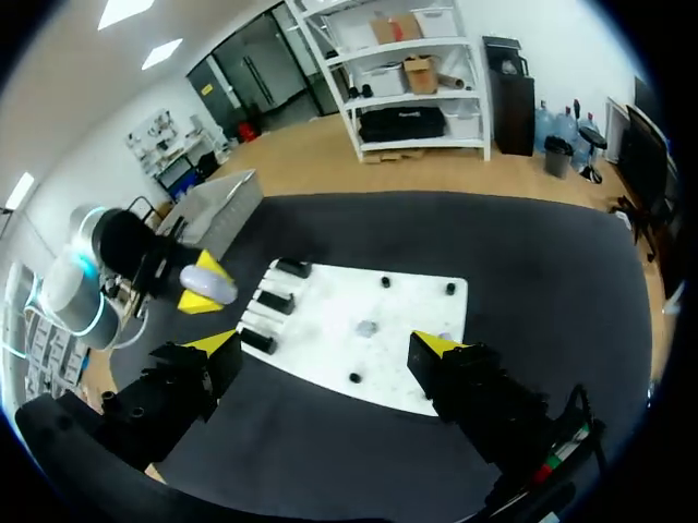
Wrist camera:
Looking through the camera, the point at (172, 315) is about 41.0 centimetres away.
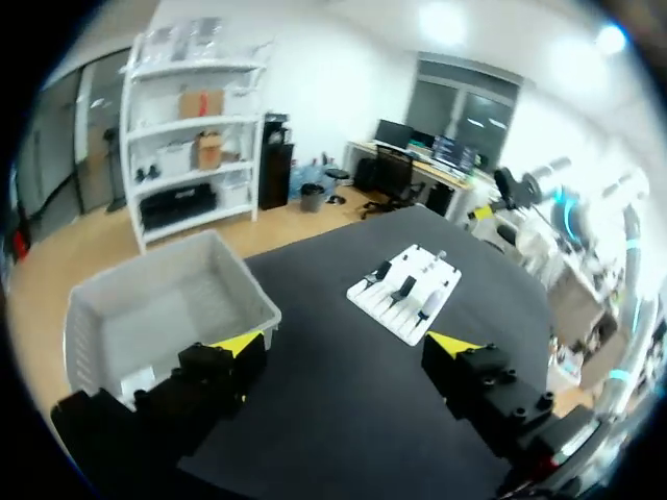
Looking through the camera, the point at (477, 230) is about 230.3 centimetres away.
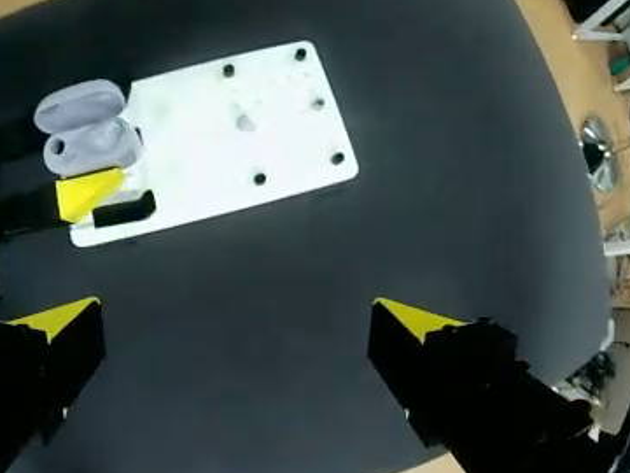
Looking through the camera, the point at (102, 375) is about 31.6 centimetres away.
